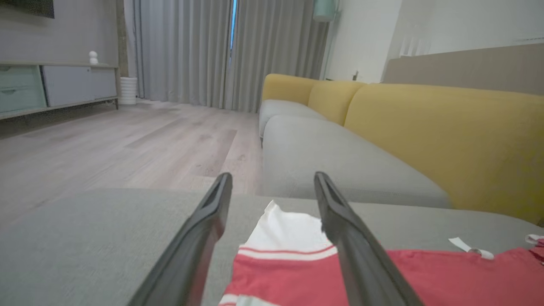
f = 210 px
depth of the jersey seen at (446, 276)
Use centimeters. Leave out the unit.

25

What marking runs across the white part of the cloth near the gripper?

A thin red stripe runs across it near the red section.

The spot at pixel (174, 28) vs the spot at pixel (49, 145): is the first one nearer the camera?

No

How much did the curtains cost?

The photo can't show that.

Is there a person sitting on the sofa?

No, nobody is sitting there.

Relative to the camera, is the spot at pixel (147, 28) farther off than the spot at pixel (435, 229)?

Yes

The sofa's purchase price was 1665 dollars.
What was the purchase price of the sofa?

The sofa's purchase price was 1665 dollars.

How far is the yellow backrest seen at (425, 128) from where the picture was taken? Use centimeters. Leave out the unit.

84

